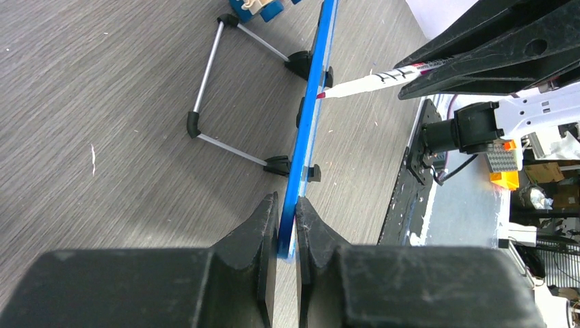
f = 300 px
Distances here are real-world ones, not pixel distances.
**how far pixel x=46, y=115 from pixel x=228, y=121
Answer in a sentence.**
In the real scene, pixel x=46, y=115 and pixel x=228, y=121 are separated by 15.5 centimeters, point to point.

**From the camera's point of view, which is nearer: pixel x=509, y=158 or pixel x=46, y=115? Answer in a sentence.**
Weighing pixel x=509, y=158 against pixel x=46, y=115 for camera distance, the nearer is pixel x=46, y=115.

**How far is pixel x=94, y=35 from where the picture was taken? Tell me briefly.**
Looking through the camera, pixel x=94, y=35 is about 24.9 centimeters away.

**Which one is closer to the lens, pixel x=228, y=121 or pixel x=494, y=223, in this image? Answer in a sentence.**
In this photo, of pixel x=228, y=121 and pixel x=494, y=223, the one closer to the camera is pixel x=228, y=121.

**Where along the depth axis is pixel x=50, y=14, counting from the camera? Answer in a sentence.**
From the look of it, pixel x=50, y=14 is 23.1 centimeters from the camera.

